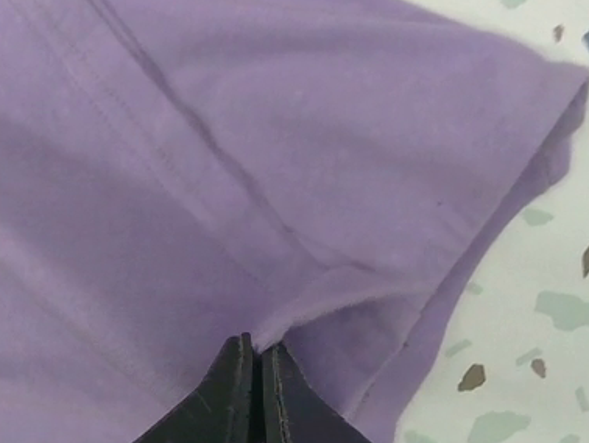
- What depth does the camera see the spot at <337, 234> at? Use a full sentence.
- The distance between the lens and the spot at <337, 234> is 8.3 inches.
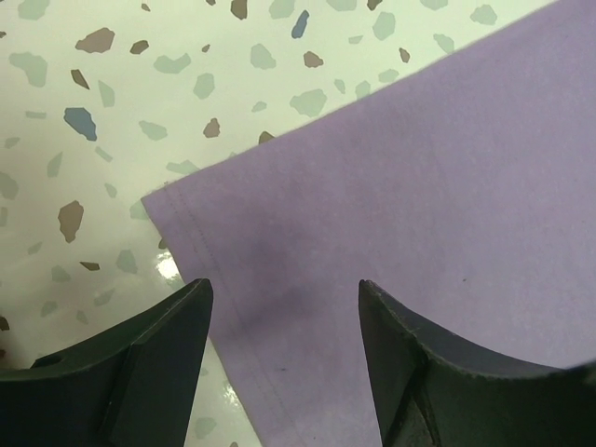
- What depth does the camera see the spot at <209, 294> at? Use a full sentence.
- The distance between the lens and the spot at <209, 294> is 5.8 inches.
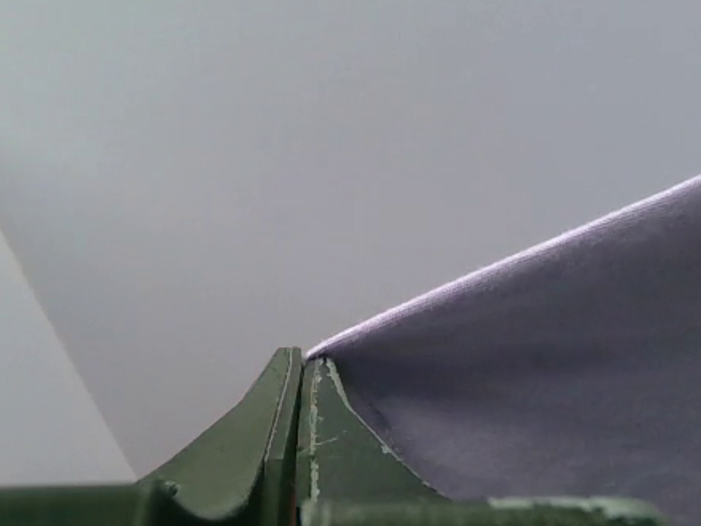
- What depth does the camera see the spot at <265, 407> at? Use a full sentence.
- The distance between the lens and the spot at <265, 407> is 4.1 inches.
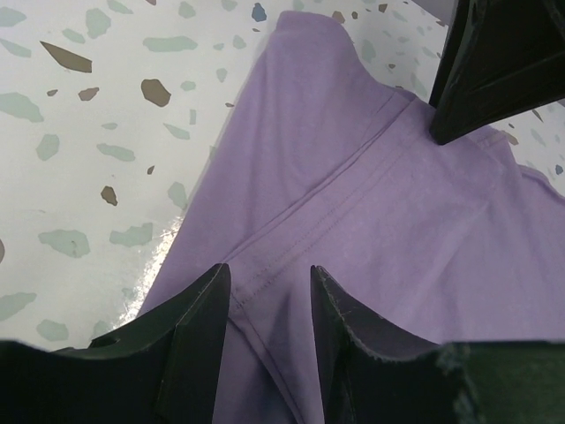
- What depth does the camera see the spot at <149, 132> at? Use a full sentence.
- The distance between the lens and the spot at <149, 132> is 7.1 inches.
